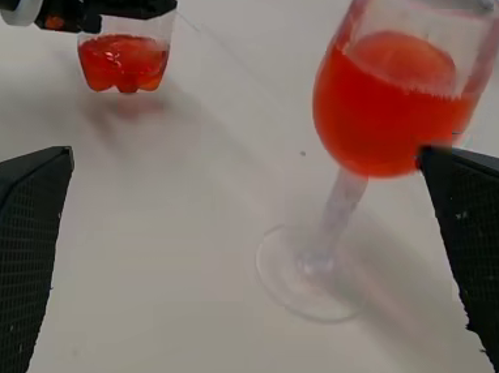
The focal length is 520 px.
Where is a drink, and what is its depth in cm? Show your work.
Pixel: (386, 99)
Endpoints: (324, 144), (444, 53)
Size in the image = √((444 − 324)² + (144 − 53)²) = 151 px
True size ≈ 6.5 cm
Distance from the camera = focal length × true size ÷ size in the image = 520 × 6.5 ÷ 151 = 22.4 cm
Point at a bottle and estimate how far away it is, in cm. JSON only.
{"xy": [124, 58], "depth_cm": 37.2}
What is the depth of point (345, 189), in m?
0.271
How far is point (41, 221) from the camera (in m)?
0.084
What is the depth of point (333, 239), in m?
0.307
